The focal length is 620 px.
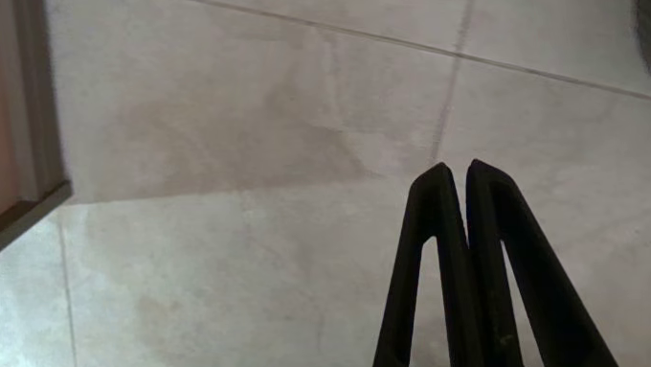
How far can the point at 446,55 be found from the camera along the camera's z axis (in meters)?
0.440

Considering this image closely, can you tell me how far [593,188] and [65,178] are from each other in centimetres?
43.8

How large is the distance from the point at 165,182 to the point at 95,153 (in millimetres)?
61

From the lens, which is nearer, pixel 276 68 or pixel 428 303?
pixel 276 68

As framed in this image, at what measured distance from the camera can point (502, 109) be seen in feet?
1.463

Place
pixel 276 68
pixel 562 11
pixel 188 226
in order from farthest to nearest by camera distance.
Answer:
pixel 188 226
pixel 276 68
pixel 562 11

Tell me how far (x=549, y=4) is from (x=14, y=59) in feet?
1.235

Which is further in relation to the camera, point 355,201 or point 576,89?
point 355,201

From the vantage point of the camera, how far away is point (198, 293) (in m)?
0.584

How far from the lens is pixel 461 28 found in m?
0.430

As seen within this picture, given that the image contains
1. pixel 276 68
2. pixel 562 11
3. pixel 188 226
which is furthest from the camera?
pixel 188 226

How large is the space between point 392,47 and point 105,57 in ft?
0.724

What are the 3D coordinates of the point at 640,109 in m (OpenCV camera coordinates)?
(0.227, -0.054, 0.422)

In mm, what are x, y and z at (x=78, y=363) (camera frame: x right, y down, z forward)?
(-248, 184, 659)

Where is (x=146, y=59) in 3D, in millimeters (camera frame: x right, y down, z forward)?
(-133, -93, 496)

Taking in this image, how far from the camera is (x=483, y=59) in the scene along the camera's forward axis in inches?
17.12

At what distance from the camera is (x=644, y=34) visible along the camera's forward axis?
1.278 feet

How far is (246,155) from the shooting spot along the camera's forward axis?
0.512 metres

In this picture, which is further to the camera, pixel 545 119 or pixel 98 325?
pixel 98 325

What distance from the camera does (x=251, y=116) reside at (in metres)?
0.496

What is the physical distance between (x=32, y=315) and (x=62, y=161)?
18.5 centimetres

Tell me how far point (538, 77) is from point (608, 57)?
0.162ft

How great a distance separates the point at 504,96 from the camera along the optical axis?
44.2cm
